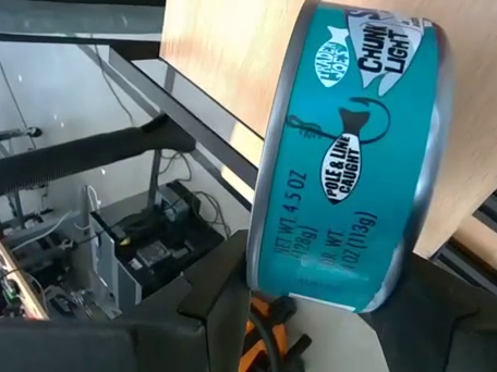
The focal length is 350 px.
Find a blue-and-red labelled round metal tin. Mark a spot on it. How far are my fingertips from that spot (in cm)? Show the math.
Where the fingertips would meet: pixel (308, 252), depth ≈ 11.0 cm
Blue-and-red labelled round metal tin: pixel (355, 136), depth ≈ 7.1 cm
Forward = object depth − fingertip depth = 7.1 − 11.0 = -3.9 cm
Right of the fingertips ≈ 0.6 cm
Down from the fingertips ≈ -3.0 cm
Straight-line distance = √(forward² + right² + down²) = √((-3.9)² + 0.6² + (-3.0)²) = 5.0 cm
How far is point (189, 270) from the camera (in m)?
0.078
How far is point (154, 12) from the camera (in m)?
1.126
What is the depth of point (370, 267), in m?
0.079
